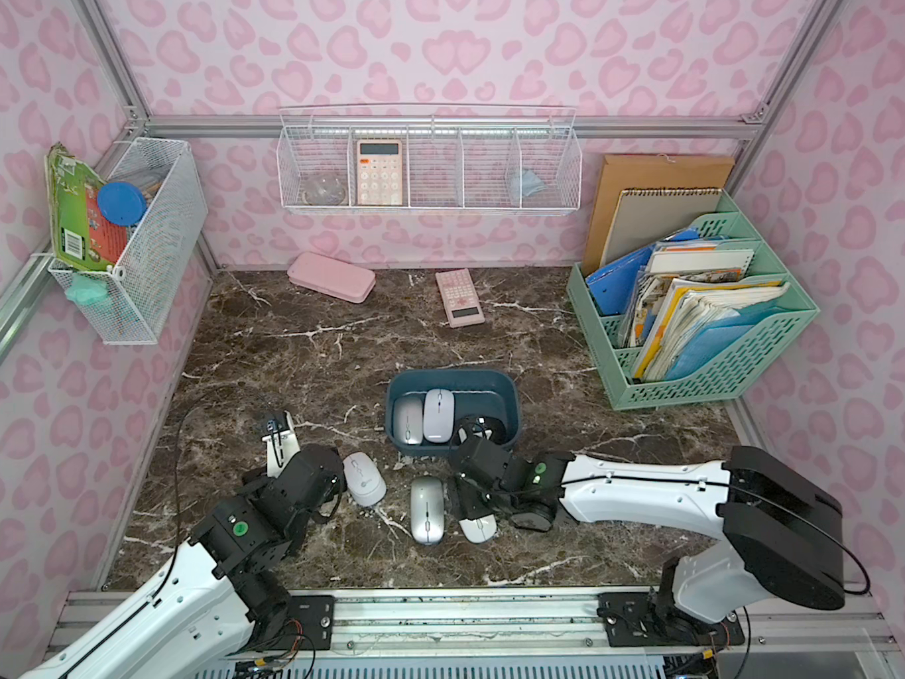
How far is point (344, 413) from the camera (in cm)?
98.1
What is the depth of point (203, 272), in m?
1.239
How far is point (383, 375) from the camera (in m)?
1.036
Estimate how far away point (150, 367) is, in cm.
102.1
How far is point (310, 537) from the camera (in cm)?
83.3
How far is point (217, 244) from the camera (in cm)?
121.2
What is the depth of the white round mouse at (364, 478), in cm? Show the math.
Endpoints: (355, 451), (373, 505)
Real size ≈ 10.0 cm
Size in the image = √((373 − 355)² + (505 − 451)²) = 57 px
Focal length ≈ 500 px
Depth = focal length × real size / size in the image = 500 × 10.0 / 57 = 87.7 cm
